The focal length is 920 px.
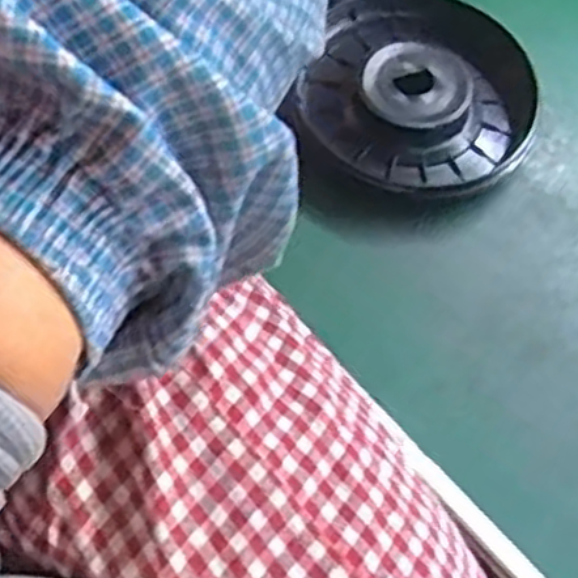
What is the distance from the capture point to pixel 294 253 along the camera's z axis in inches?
18.30

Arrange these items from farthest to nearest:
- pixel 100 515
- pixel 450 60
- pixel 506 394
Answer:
pixel 450 60 > pixel 506 394 > pixel 100 515

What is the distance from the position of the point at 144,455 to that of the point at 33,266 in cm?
13.5

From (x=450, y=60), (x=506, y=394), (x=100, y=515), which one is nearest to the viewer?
(x=100, y=515)

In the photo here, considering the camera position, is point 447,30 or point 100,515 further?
point 447,30

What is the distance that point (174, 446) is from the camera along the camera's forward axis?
33.7 centimetres

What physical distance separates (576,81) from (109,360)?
14.91 inches

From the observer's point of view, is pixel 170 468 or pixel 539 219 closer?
pixel 170 468

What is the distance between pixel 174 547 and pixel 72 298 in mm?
136

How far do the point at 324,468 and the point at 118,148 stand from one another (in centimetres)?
17.5

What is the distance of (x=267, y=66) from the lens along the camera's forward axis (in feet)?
0.86

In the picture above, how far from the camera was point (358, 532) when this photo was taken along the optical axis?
34.0 cm

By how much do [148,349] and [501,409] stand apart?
0.25m

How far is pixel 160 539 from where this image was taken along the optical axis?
0.33 m

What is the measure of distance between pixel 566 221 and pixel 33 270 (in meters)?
0.35

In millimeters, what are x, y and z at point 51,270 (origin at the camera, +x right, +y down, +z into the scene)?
(-53, -5, 212)

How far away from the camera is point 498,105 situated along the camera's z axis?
1.683 feet

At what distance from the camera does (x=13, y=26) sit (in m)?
0.20

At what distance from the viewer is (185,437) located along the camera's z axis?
339 millimetres

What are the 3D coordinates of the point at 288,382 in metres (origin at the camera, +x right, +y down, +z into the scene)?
(0.000, 0.035, 0.366)

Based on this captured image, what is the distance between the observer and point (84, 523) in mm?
331

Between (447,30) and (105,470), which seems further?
(447,30)

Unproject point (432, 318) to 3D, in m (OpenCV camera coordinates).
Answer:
(0.073, 0.014, 0.467)
